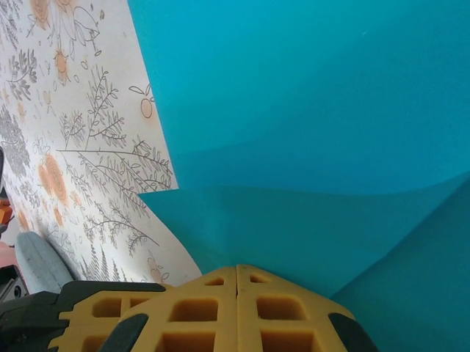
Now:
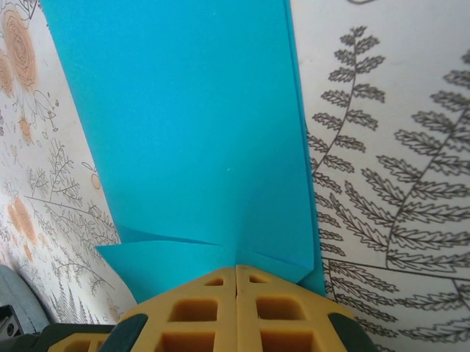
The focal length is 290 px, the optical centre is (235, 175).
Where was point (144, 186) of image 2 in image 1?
[218, 95]
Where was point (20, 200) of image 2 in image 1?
[52, 157]
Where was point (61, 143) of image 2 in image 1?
[104, 69]
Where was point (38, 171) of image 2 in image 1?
[74, 115]
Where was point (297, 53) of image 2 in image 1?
out of view
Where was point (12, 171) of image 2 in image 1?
[45, 124]
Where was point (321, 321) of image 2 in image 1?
on the gripper
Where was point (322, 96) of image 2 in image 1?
out of view
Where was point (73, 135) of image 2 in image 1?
[120, 52]
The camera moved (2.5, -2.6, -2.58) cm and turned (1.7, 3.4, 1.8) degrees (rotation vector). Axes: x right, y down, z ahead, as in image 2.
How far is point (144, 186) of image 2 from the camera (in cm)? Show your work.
Match in image 1: (218, 95)
Lens distortion: small
Without the rotation = (218, 95) rotated by (-1.7, -3.4, -1.8) degrees = (198, 105)
Disparity in y = 105 - 186 = -81 px
Pixels from centre = 105 - 175 = -70 px
Depth = (focal length · move down - pixels from centre · move ahead) / disparity = (290 · (-2.6) - (-70) · (-2.58)) / (-81) = (-754 - 180.6) / (-81) = -934.6 / (-81) = 11.5 cm
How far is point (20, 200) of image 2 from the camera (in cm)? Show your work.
Match in image 1: (52, 157)
Lens distortion: small
Without the rotation = (52, 157) rotated by (-1.7, -3.4, -1.8) degrees = (27, 171)
Disparity in y = 171 - 200 = -29 px
Pixels from centre = 171 - 175 = -4 px
Depth = (focal length · move down - pixels from centre · move ahead) / disparity = (290 · (-2.6) - (-4) · (-2.58)) / (-29) = (-754 - 10.32) / (-29) = -764.32 / (-29) = 26.4 cm
